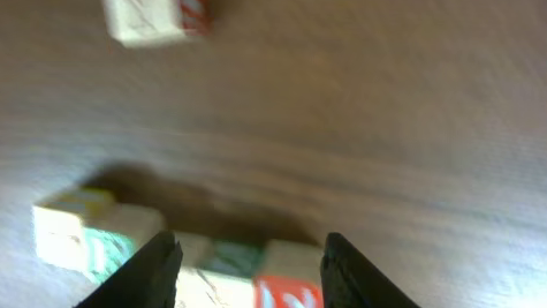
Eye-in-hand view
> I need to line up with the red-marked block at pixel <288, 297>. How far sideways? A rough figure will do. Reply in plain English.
Centering the tool tip on the red-marked block at pixel <288, 297> calls for a sideways translation of 0.02 m to the right.
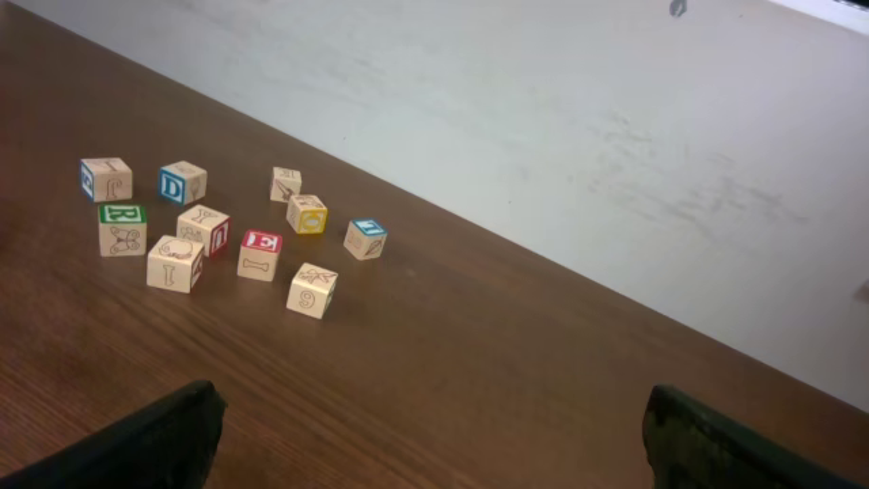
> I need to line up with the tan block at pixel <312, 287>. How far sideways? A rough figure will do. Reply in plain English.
Centering the tool tip on the tan block at pixel <312, 287> calls for a sideways translation of 0.10 m to the left.
